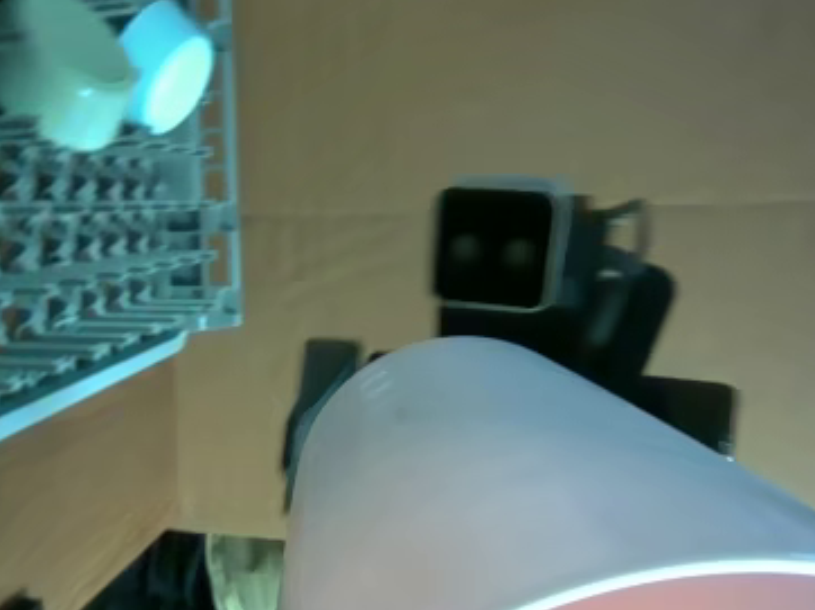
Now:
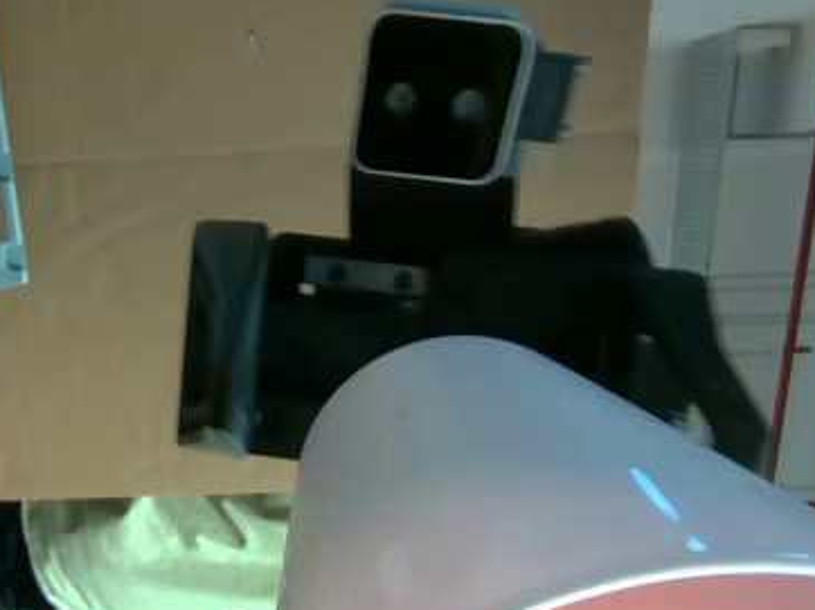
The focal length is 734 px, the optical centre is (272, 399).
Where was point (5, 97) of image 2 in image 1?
[237, 154]
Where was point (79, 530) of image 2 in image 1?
[260, 569]
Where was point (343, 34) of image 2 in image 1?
[575, 96]
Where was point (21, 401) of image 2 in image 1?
[219, 438]
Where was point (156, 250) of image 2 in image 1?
[364, 302]
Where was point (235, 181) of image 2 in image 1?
hidden
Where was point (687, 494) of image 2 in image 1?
on the gripper
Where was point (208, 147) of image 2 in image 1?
[425, 204]
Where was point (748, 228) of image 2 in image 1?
out of view
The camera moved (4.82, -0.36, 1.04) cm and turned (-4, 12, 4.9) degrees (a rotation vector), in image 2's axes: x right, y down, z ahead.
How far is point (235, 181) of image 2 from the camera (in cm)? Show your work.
In image 1: hidden, so can't triangulate
Estimated depth ≈ 79.6 cm
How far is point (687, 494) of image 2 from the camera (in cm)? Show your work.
In image 1: it moves with the camera, so can't triangulate
Estimated depth ≈ 6.3 cm
